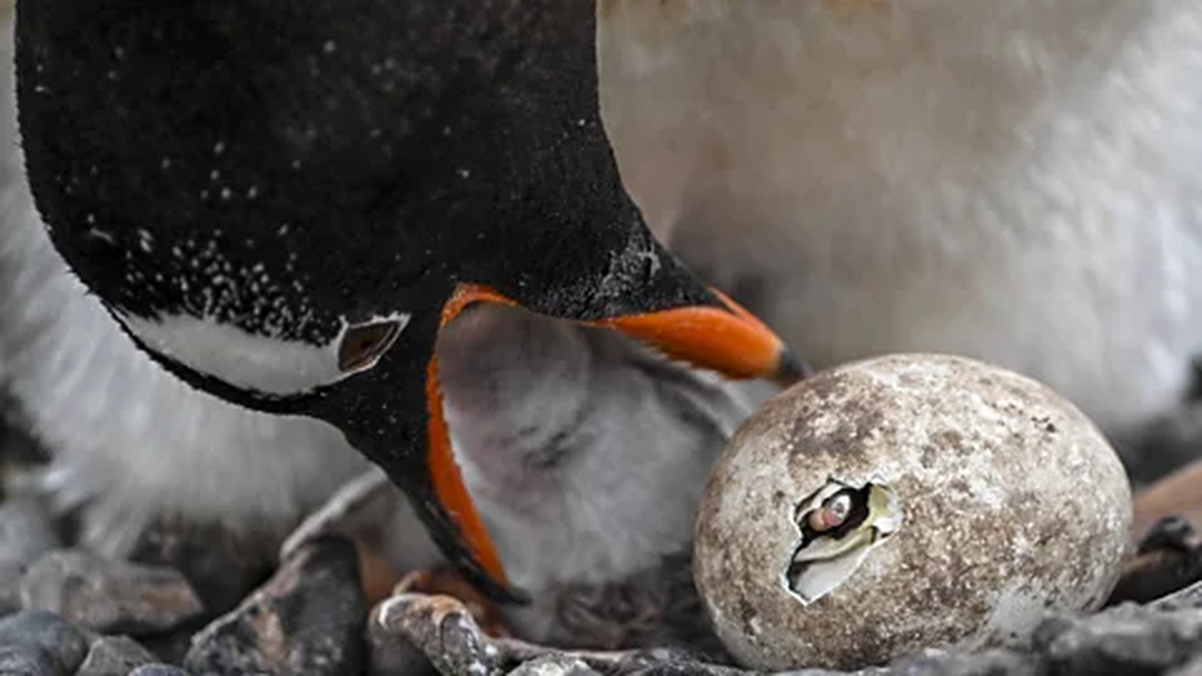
width of the penguin chick at pixel (582, 474) (m):
0.058
true length of the small rock at pixel (108, 594) (m):
0.031
